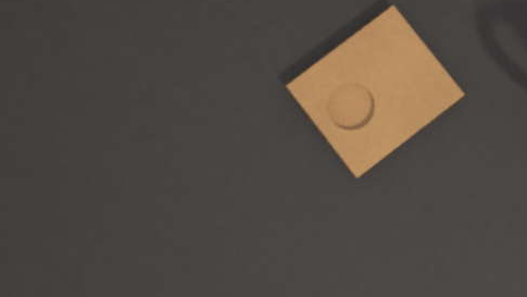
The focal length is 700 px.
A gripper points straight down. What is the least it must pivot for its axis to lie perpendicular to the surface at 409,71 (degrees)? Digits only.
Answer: 0
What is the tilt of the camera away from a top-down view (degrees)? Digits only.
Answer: 6
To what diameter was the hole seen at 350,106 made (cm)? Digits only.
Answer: 3
